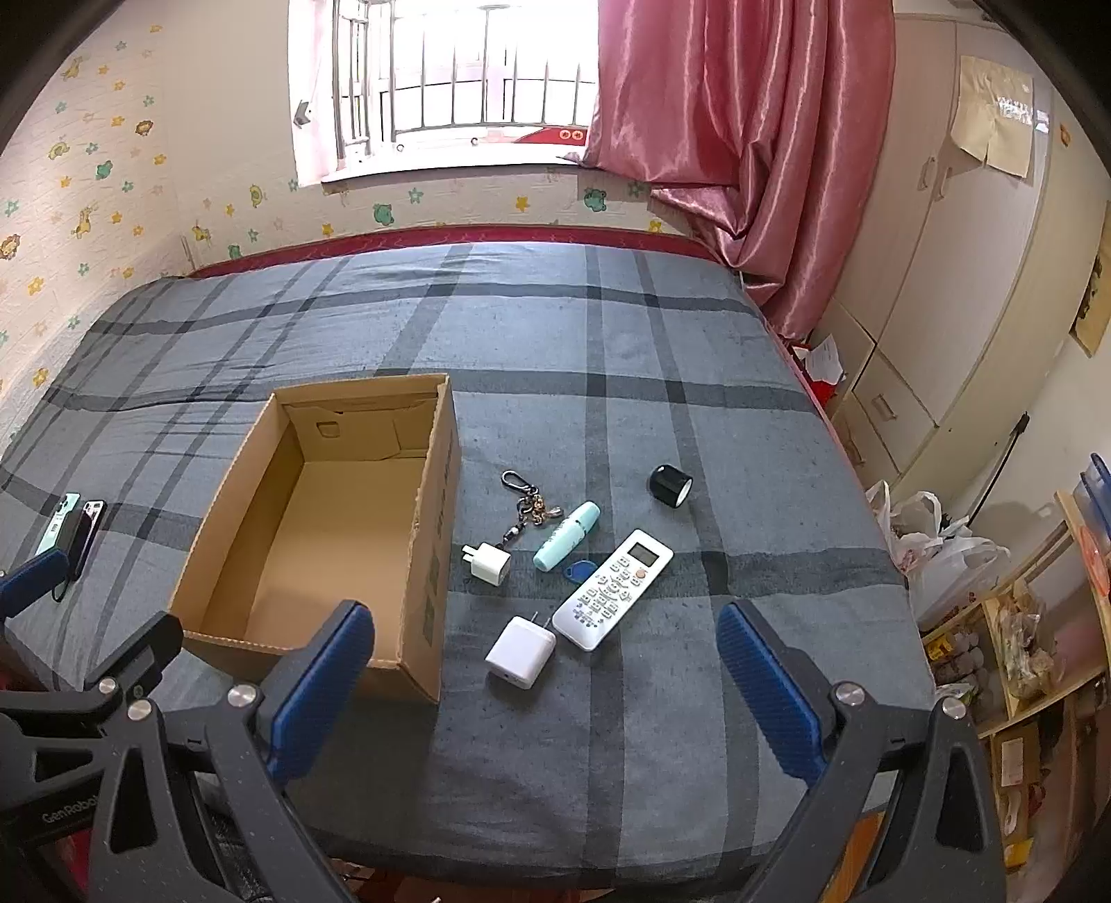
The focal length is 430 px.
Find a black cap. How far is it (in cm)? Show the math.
Pixel: (670, 485)
Edges: (650, 476), (688, 495)
Size in the image = sqrt((688 - 650)^2 + (495 - 476)^2) = 42 px
Actual size: about 4.7 cm
Distance from the camera = focal length * actual size / size in the image = 430 * 4.7 / 42 = 48.1 cm
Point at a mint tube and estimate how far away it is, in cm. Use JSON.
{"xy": [566, 537], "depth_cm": 41.0}
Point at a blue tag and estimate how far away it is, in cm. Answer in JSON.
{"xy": [578, 571], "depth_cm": 40.3}
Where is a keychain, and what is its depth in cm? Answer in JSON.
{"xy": [523, 501], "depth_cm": 46.0}
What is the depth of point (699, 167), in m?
0.947
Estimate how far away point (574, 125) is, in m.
1.359
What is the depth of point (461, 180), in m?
1.083
